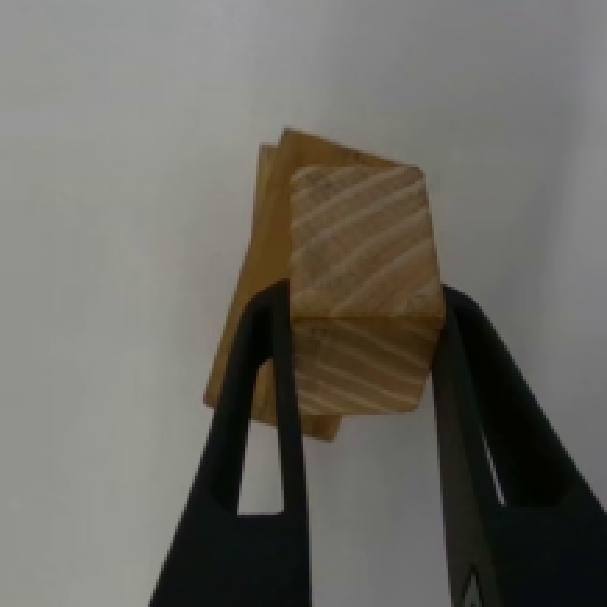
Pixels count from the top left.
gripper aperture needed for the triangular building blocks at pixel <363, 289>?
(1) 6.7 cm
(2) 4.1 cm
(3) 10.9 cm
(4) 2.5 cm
4
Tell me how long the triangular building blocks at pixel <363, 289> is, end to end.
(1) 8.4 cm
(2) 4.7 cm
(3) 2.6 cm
2
